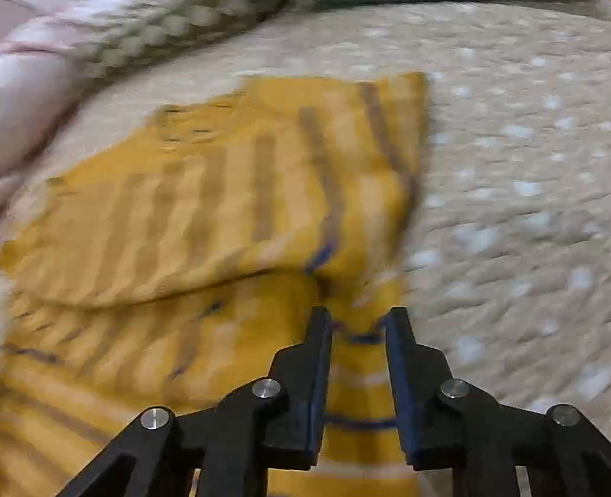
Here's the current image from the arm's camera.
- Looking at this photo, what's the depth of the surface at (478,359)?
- 14.4 centimeters.
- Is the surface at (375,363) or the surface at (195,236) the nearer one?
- The surface at (375,363).
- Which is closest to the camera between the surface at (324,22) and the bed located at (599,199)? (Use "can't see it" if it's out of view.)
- The bed located at (599,199).
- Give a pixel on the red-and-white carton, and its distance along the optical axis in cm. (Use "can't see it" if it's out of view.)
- can't see it
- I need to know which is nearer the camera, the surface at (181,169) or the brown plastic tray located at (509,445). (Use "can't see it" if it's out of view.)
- can't see it
